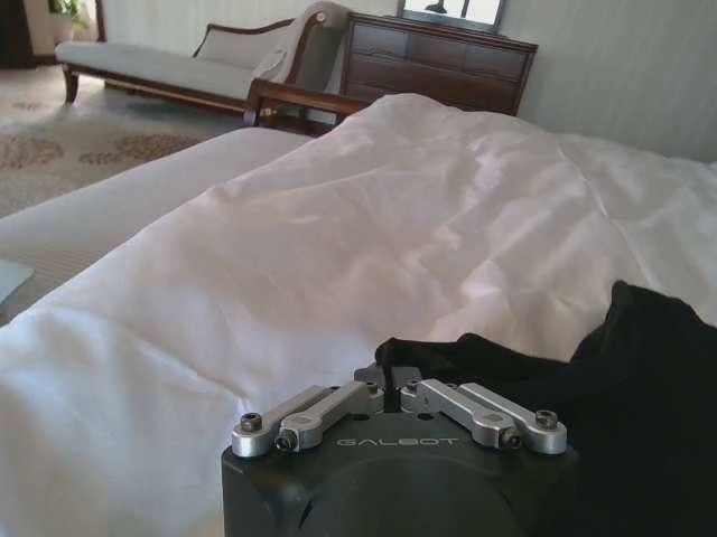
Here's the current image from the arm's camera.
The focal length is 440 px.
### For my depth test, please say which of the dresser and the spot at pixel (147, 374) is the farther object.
The dresser

